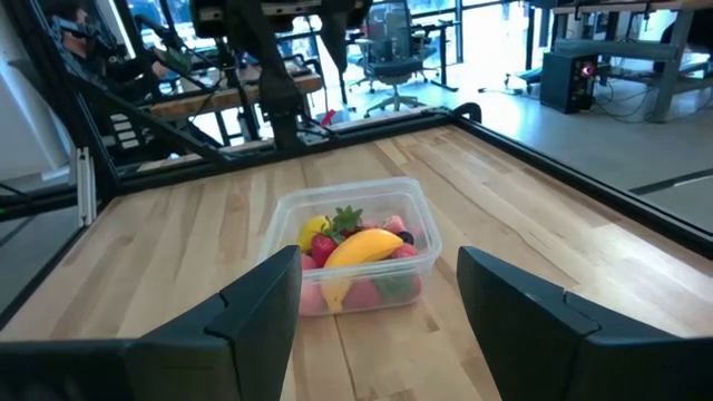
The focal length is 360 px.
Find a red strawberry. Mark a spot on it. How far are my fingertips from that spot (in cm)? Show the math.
Where the fingertips would meet: pixel (390, 263), depth ≈ 10.9 cm
Red strawberry: pixel (323, 243), depth ≈ 38.9 cm
Ahead = object depth - fingertip depth = 38.9 - 10.9 = 28.0 cm
Right of the fingertips ≈ -4.4 cm
Down from the fingertips ≈ 2.6 cm
Straight-line distance = √(ahead² + right² + down²) = √(28.0² + (-4.4)² + 2.6²) = 28.5 cm
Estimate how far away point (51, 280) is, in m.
0.476
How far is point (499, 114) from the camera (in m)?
3.203
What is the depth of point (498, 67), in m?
4.039
